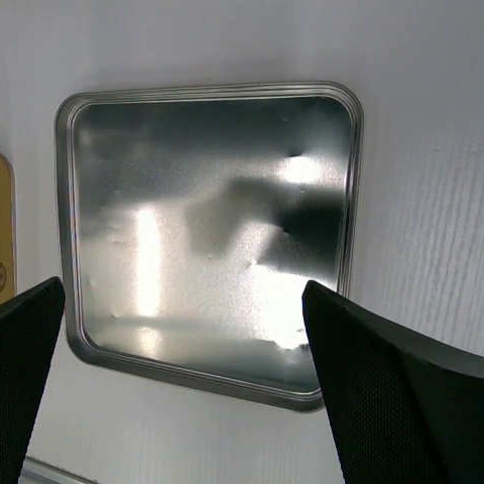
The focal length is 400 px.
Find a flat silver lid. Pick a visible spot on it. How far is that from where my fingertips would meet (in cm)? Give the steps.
Where the fingertips would meet: pixel (181, 289), depth ≈ 14.9 cm
Flat silver lid: pixel (208, 232), depth ≈ 24.4 cm
Ahead = object depth - fingertip depth = 24.4 - 14.9 = 9.5 cm
Right of the fingertips ≈ 1.5 cm
Down from the fingertips ≈ -2.4 cm
Total distance = sqrt(ahead^2 + right^2 + down^2) = sqrt(9.5^2 + 1.5^2 + (-2.4)^2) = 9.9 cm
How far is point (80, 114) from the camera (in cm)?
26.0
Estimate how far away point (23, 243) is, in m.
0.30
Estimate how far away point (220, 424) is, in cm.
26.6
